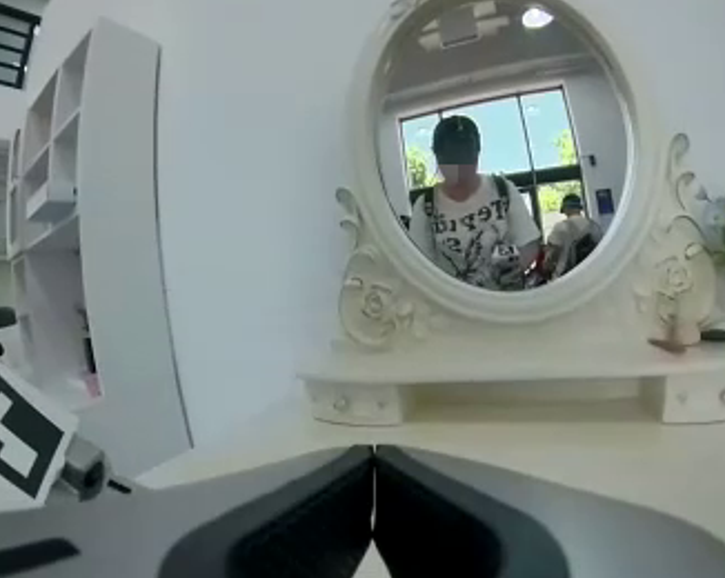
In terms of distance to the camera, between the point at column 385, row 130 and the point at column 621, row 305 the larger belongs to the point at column 385, row 130.
The scene depth at the point at column 530, row 45 is 49.7cm.
The scene depth at the point at column 579, row 385 is 48.2cm.
The point at column 305, row 221 lies at roughly 71.1cm from the camera.
